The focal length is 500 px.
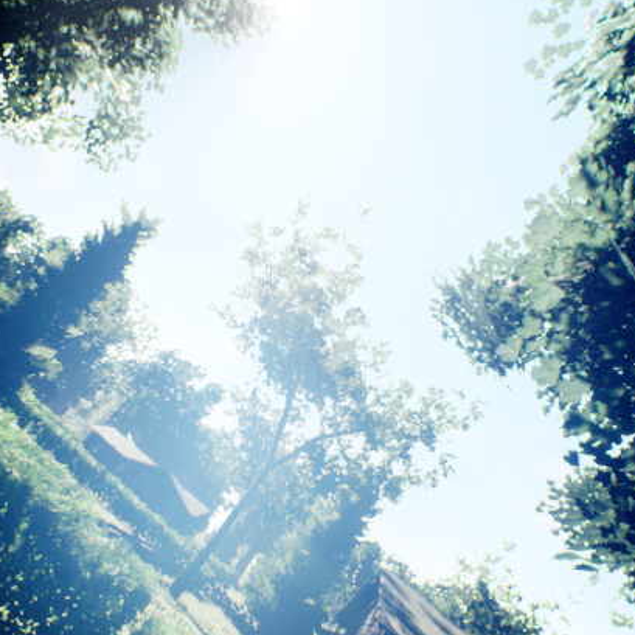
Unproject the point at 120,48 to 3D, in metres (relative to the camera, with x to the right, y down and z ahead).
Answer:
(-6.23, -8.26, 15.68)

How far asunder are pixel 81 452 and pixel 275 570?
19080 millimetres

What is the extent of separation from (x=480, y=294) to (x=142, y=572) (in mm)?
11847

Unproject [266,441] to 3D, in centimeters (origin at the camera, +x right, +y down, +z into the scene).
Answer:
(-634, 1495, 5742)

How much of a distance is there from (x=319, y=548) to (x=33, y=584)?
33.0 metres

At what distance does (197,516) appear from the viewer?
68.1m

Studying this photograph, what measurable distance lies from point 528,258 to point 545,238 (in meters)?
0.40

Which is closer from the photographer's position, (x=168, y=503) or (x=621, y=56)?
(x=621, y=56)

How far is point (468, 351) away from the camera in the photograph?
16.9 m

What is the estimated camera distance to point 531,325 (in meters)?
9.44

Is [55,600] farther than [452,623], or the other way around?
[452,623]

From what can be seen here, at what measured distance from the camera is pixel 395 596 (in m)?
15.6

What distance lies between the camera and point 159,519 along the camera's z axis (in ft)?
124

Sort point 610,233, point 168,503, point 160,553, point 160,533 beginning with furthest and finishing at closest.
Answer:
point 168,503 → point 160,533 → point 160,553 → point 610,233

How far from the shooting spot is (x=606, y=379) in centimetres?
919

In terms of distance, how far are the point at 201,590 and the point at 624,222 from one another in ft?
124

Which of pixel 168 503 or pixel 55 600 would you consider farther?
pixel 168 503

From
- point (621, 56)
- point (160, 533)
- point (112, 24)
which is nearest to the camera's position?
point (621, 56)

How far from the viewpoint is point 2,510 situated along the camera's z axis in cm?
785

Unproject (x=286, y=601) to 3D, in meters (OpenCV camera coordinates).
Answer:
(-2.36, 20.78, 34.31)

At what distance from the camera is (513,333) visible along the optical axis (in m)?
14.8

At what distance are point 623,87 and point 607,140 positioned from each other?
1218mm

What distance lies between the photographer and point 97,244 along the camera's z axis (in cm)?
3994
